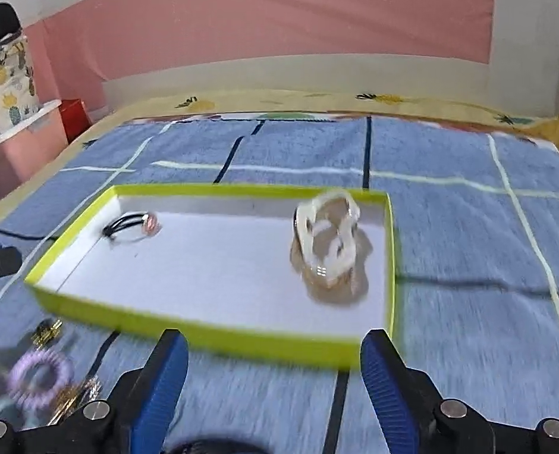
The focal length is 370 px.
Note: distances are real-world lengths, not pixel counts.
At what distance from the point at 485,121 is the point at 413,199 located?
3.385 feet

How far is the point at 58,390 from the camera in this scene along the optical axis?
0.19 meters

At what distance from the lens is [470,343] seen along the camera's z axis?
207 millimetres

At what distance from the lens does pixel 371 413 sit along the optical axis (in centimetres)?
18.1

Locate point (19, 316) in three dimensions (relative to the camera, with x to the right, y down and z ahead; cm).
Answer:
(-23.0, 7.7, 25.7)

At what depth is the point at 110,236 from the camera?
336 millimetres

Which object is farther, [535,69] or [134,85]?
[134,85]

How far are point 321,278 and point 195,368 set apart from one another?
0.326 feet

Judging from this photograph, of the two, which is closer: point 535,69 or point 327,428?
point 327,428

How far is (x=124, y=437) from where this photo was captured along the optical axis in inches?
2.56

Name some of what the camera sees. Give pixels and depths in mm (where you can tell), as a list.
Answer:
- charm [129, 221]: 353 mm
- purple coil hair tie [41, 378]
- blanket [483, 382]: 184 mm

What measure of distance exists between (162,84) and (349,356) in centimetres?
163.2

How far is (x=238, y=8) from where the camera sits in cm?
124.8

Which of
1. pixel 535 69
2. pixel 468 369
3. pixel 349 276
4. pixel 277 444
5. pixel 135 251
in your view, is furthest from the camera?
pixel 535 69

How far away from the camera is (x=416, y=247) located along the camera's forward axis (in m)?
0.29

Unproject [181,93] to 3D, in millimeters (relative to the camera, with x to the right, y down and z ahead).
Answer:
(-442, -611, 1542)

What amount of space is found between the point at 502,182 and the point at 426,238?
157mm

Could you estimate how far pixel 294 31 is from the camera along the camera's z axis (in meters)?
1.26
